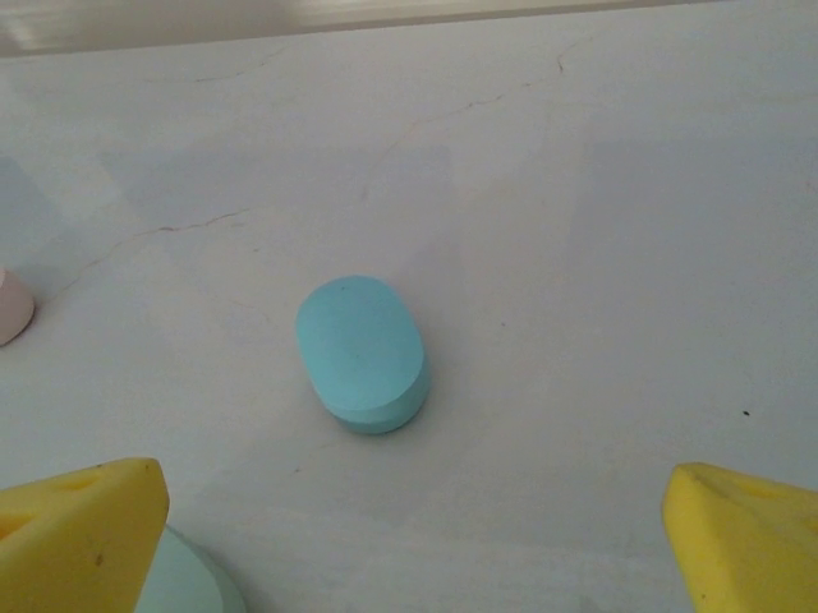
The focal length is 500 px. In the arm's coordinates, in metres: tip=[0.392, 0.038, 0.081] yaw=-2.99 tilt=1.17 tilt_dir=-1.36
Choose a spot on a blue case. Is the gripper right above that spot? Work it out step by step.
Blue case: at (362, 351)
Going straight down, the gripper lands at: (442, 571)
Error right in the image ≈ -0.023 m
Error up in the image ≈ 0.062 m
Image right, in the arm's axes = (cos(yaw), sin(yaw)) = (cos(-2.99), sin(-2.99)) = (-0.989, -0.151)
Image up, in the arm's axes = (-sin(yaw), cos(yaw)) = (0.151, -0.989)
Move = error right · image right + error up · image up = -0.023 · (-0.989, -0.151) + 0.062 · (0.151, -0.989) = (0.032, -0.058) m
Target = tip + move = (0.392, 0.038) + (0.032, -0.058) = (0.424, -0.020) m
Length of the move = √(0.032² + (-0.058)²) = 0.066 m
Lined up (within 0.02 m)? 0.066 ≥ 0.02, so no
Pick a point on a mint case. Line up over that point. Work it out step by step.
Mint case: at (189, 585)
Going straight down, the gripper lands at: (442, 571)
Error right in the image ≈ -0.068 m
Error up in the image ≈ -0.006 m
Image right, in the arm's axes = (cos(yaw), sin(yaw)) = (cos(-2.99), sin(-2.99)) = (-0.989, -0.151)
Image up, in the arm's axes = (-sin(yaw), cos(yaw)) = (0.151, -0.989)
Move = error right · image right + error up · image up = -0.068 · (-0.989, -0.151) + (-0.006) · (0.151, -0.989) = (0.066, 0.016) m
Target = tip + move = (0.392, 0.038) + (0.066, 0.016) = (0.458, 0.054) m
Length of the move = √(0.066² + 0.016²) = 0.068 m
Already lined up (within 0.02 m)? 0.068 ≥ 0.02, so no
